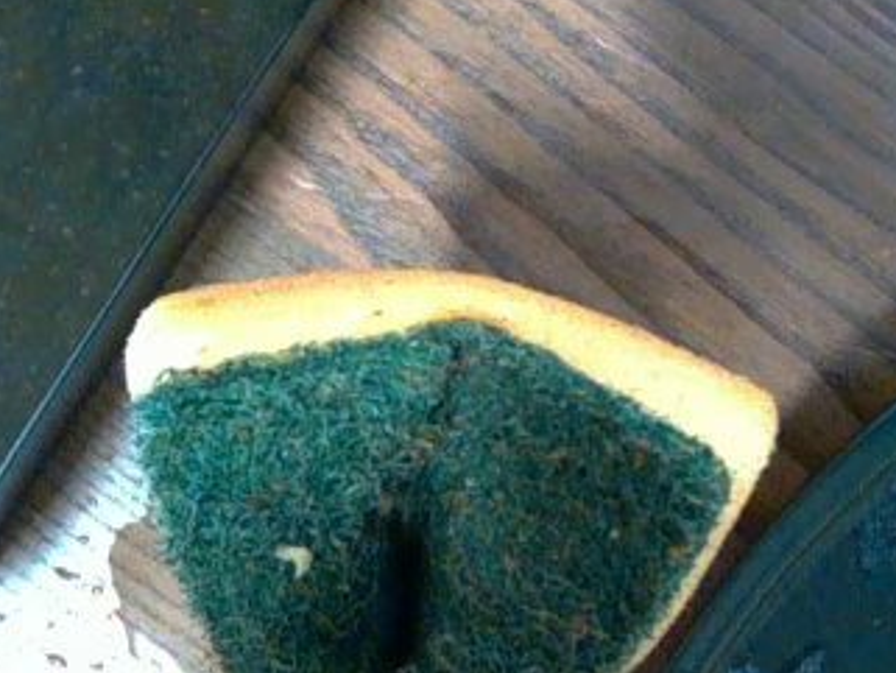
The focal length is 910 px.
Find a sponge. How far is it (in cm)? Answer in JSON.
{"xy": [450, 464], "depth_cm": 7.5}
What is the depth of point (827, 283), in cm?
18.9
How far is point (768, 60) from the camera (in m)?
0.19
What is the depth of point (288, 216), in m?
0.19
